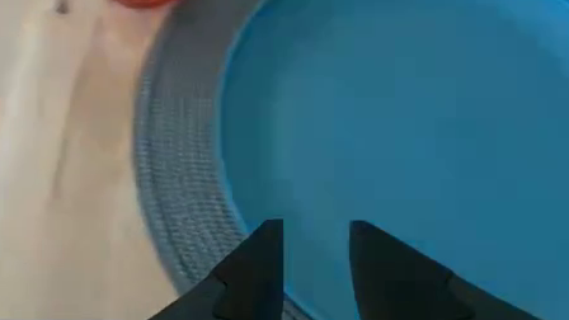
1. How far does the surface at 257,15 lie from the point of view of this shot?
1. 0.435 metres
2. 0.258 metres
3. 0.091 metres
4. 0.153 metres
2
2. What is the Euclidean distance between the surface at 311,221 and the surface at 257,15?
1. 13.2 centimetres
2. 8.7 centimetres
1
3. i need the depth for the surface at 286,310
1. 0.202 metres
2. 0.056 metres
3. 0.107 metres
1
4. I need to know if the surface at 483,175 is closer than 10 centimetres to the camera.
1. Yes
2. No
2
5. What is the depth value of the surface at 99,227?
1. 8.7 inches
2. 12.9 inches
1
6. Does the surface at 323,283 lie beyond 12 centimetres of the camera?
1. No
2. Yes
2
